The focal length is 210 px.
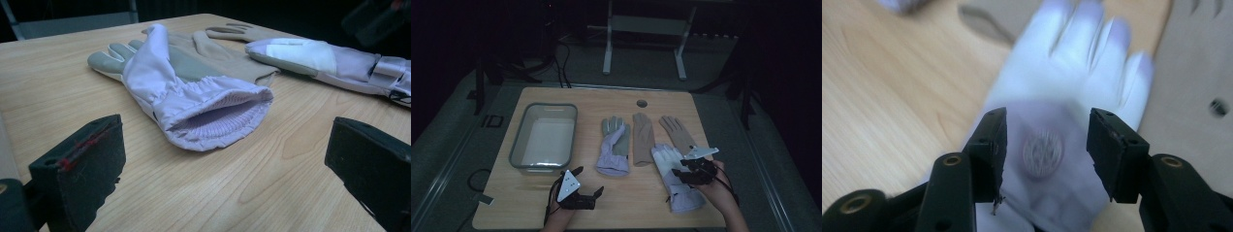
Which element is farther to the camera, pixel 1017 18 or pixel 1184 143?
pixel 1017 18

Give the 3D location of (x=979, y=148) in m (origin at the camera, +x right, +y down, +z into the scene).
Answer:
(-0.016, 0.011, 0.070)

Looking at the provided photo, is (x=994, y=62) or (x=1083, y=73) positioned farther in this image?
(x=994, y=62)

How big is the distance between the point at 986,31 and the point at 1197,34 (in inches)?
7.40

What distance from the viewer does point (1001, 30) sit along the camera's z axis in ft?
0.639

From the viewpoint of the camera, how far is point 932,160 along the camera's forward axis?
156mm

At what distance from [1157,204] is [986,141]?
0.182 feet

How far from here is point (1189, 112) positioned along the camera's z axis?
16.6 cm

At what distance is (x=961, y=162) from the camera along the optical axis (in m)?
0.067

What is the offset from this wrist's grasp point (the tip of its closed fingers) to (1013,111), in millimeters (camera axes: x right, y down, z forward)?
(-16, -9, 5)

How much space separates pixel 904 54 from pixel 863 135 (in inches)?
2.93

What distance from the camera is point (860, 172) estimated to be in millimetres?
151

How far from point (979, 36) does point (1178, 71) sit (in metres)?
0.175

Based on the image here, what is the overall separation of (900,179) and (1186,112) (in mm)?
224

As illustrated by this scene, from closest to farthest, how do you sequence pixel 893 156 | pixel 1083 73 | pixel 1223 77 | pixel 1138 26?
pixel 1083 73 → pixel 893 156 → pixel 1223 77 → pixel 1138 26

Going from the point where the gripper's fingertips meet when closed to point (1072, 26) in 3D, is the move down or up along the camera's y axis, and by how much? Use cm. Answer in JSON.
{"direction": "up", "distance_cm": 7.0}

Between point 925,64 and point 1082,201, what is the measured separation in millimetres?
163

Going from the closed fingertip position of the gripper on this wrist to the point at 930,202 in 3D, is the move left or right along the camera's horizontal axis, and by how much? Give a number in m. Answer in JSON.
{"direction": "left", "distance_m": 0.033}

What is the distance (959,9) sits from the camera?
200 mm

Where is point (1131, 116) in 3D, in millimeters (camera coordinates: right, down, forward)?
(66, 0, 132)

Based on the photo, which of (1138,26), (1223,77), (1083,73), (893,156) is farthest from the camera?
(1138,26)

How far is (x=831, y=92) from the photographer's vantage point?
0.552 ft

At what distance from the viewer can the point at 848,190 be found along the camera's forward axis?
0.147 metres

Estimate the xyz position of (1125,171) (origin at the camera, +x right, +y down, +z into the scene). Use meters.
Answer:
(0.033, 0.019, 0.071)

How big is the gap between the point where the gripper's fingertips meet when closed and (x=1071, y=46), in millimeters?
60

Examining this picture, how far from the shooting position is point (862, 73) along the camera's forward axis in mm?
175

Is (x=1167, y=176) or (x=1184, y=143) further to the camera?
(x=1184, y=143)
